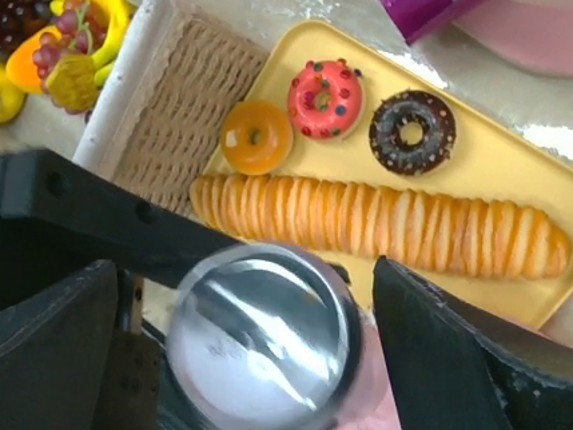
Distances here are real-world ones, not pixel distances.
1. Quick check: how far is the spot at pixel <144, 258> from the spot at pixel <130, 239>?
It's about 1.0 centimeters.
2. When you look at this picture and think about how far things are from the camera, which would you say is nearer, the spot at pixel <210, 111> or the spot at pixel <130, 239>?
The spot at pixel <130, 239> is nearer the lens.
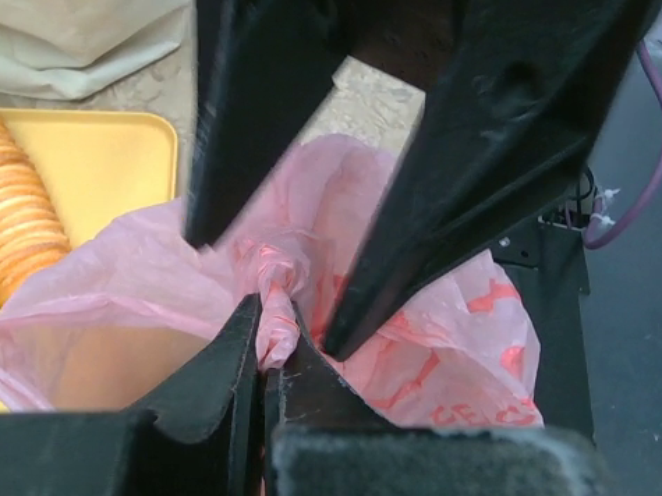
3. Quick check: how far is the spot at pixel <636, 21> from the spot at pixel <110, 78>?
It's about 49.3 centimeters.
4. When you look at this picture and think about how far things are from the camera, which would you say is nearer, the spot at pixel <110, 78> or the spot at pixel <186, 417>?
The spot at pixel <186, 417> is nearer the lens.
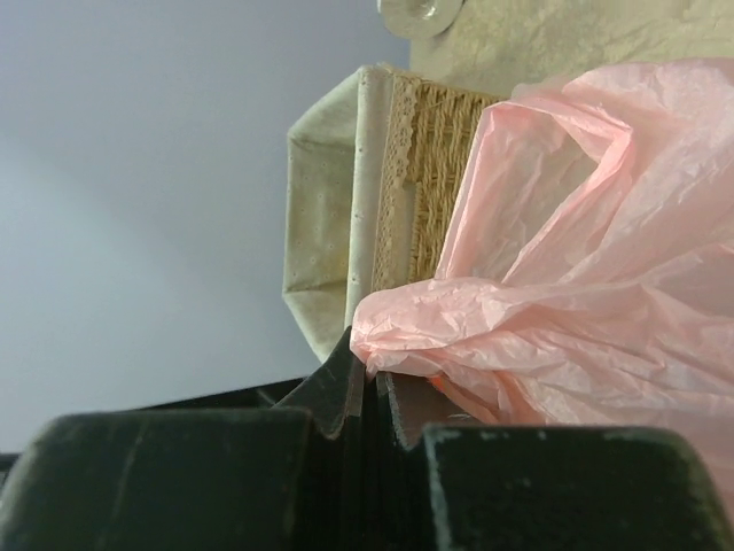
5. Quick check: how far is the spot at pixel <520, 215> from the spot at pixel <307, 226>?
It's about 53.7 centimeters.
6. When you look at this picture and think about how far things are from the camera, which would you say is nearer, the spot at pixel <497, 92> or the spot at pixel <307, 226>?
The spot at pixel <497, 92> is nearer the lens.
